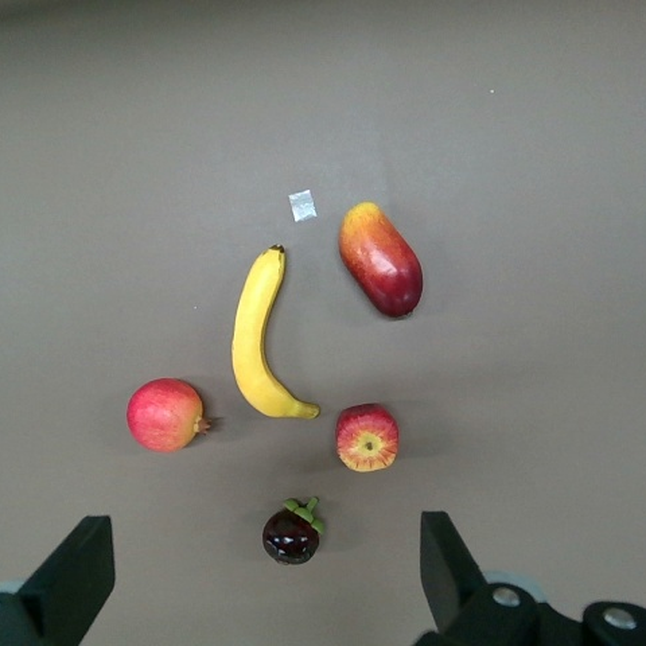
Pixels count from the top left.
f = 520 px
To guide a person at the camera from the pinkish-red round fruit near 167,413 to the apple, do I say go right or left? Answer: Right.
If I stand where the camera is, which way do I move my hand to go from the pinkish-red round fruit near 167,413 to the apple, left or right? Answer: Right.
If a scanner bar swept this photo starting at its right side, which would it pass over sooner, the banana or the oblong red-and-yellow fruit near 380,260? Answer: The oblong red-and-yellow fruit.
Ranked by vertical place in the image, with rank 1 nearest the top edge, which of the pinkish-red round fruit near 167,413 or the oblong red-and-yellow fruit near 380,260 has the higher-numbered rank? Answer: The pinkish-red round fruit.
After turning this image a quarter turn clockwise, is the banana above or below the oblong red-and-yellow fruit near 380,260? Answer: Above.
